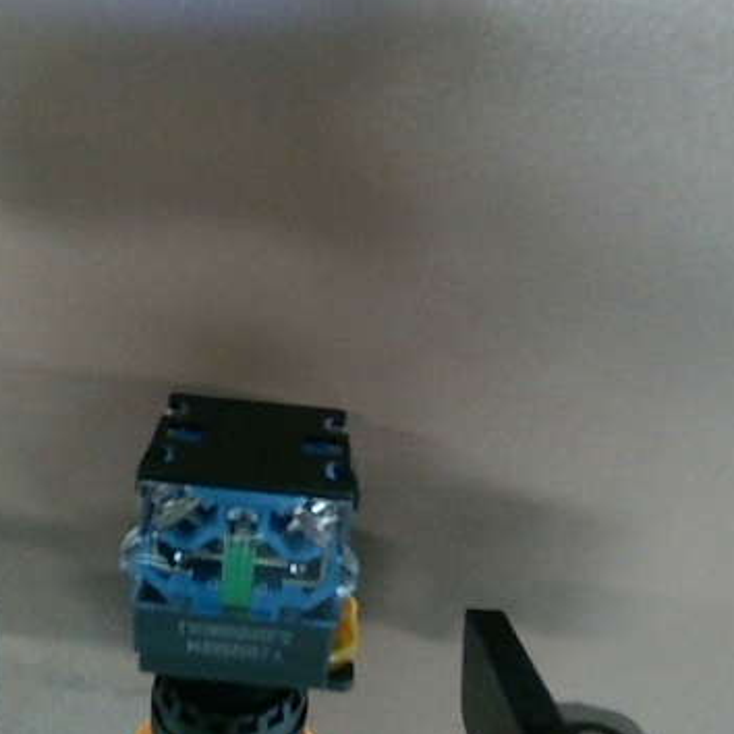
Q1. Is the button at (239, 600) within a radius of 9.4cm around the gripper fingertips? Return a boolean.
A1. true

